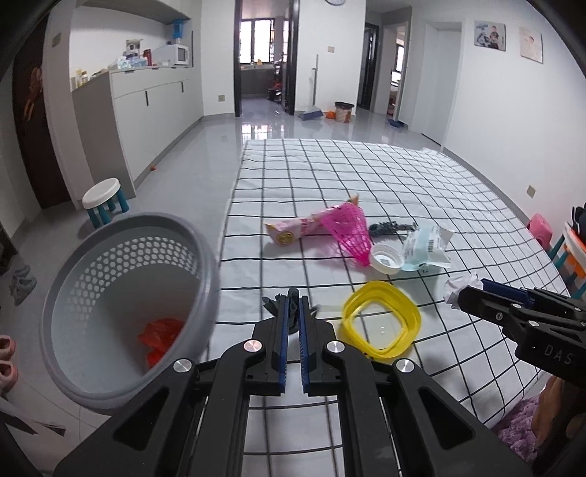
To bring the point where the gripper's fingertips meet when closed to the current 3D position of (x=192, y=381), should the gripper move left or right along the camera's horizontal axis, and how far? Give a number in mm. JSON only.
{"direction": "left", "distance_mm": 34}

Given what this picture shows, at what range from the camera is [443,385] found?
0.143m

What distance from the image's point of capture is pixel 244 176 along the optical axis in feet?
1.287

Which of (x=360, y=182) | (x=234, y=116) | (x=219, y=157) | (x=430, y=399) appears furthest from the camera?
(x=234, y=116)

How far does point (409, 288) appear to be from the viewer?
229 mm

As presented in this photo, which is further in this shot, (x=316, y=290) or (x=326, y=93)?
(x=326, y=93)

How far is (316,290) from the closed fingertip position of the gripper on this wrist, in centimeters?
9.8

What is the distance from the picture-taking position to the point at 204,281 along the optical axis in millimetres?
195

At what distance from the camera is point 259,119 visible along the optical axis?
2.602 meters

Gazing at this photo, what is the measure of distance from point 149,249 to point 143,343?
19.6cm

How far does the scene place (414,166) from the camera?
0.508m

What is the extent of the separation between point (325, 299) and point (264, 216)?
14.9 cm

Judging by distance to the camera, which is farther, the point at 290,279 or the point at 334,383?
the point at 290,279

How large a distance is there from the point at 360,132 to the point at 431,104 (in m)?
1.385

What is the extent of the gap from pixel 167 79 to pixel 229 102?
1.384 m

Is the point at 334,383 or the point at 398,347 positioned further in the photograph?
the point at 398,347

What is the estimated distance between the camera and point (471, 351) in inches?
6.45

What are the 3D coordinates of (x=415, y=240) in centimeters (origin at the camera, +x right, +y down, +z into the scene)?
(14.9, -0.7, 24.6)

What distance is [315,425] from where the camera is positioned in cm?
12.9

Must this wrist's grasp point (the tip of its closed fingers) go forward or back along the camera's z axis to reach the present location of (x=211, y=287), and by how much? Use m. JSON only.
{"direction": "forward", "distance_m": 0.065}

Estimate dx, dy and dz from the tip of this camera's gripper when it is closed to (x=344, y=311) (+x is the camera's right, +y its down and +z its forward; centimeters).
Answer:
(4.8, 2.6, 6.6)

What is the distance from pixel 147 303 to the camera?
339 mm

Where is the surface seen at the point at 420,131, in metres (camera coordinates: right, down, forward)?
(2.041, -1.824, 2.838)

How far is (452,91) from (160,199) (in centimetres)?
344.9

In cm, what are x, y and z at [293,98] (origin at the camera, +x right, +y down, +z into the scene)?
(0.4, -203.0, 264.0)

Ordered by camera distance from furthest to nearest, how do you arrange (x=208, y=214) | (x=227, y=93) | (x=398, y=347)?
(x=227, y=93)
(x=208, y=214)
(x=398, y=347)

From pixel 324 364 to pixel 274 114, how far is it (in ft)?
11.244
